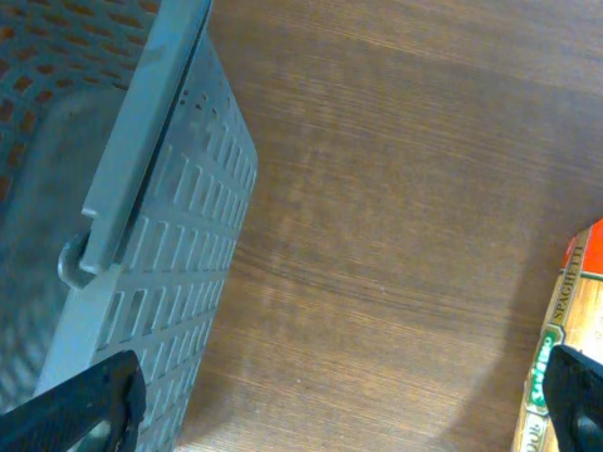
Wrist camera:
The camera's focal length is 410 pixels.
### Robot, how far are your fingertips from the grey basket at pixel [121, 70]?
Approx. 40.6 cm.

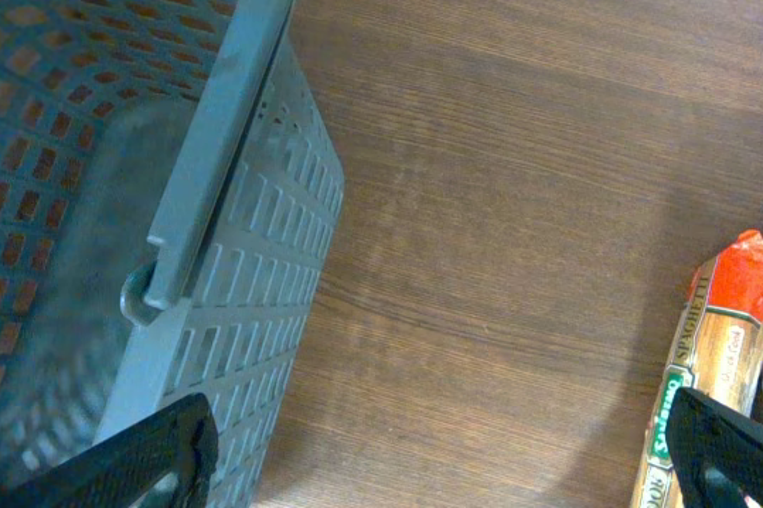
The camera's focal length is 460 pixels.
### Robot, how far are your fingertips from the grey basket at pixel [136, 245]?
Approx. 42.1 cm.

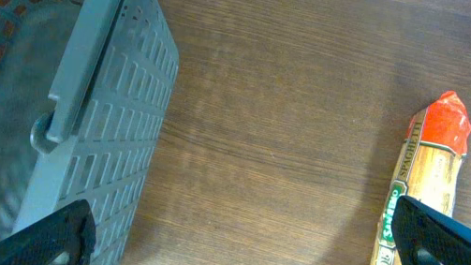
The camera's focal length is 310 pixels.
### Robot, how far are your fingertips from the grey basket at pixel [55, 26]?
Approx. 44.8 cm.

